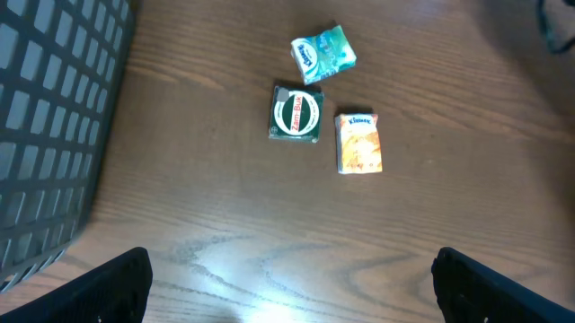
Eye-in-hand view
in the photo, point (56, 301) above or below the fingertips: Below
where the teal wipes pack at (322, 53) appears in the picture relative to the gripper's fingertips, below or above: Above
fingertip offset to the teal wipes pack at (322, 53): Right 3.9 centimetres, up 3.5 centimetres, forward 30.8 centimetres
